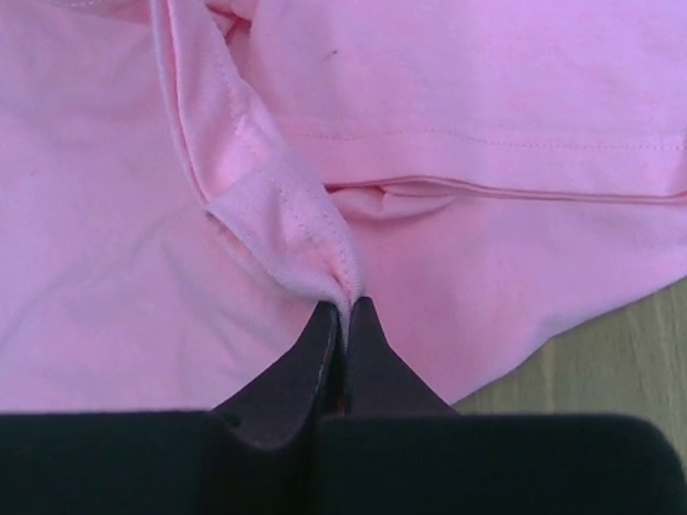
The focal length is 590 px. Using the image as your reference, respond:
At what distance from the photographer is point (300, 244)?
14.7cm

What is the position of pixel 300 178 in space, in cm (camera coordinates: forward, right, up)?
(14.6, -1.1, 2.0)

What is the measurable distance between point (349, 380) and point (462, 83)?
0.447 feet

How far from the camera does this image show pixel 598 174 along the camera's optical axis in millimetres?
193

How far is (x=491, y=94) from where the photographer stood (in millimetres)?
197

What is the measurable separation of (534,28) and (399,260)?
0.09m

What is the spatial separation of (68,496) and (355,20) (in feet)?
0.64

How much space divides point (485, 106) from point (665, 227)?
0.07 metres

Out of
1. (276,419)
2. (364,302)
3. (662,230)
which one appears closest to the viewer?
(276,419)

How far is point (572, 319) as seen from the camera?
0.653 feet

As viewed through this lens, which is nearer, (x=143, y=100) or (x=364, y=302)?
(x=364, y=302)

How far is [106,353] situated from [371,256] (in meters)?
0.10

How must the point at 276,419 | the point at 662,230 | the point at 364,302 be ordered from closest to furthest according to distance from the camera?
the point at 276,419, the point at 364,302, the point at 662,230

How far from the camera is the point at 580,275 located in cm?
19.8

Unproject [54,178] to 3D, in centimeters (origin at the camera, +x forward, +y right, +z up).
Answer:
(21.0, -10.2, 2.8)

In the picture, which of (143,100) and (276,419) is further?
(143,100)

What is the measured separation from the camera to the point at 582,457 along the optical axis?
3.2cm

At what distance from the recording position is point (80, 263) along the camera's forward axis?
208 millimetres

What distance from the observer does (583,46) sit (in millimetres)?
195

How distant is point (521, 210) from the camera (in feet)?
0.65

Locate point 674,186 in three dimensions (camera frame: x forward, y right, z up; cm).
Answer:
(19.1, 11.1, 2.4)

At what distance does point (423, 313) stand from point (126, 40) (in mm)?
140

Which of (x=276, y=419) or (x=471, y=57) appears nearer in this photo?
(x=276, y=419)
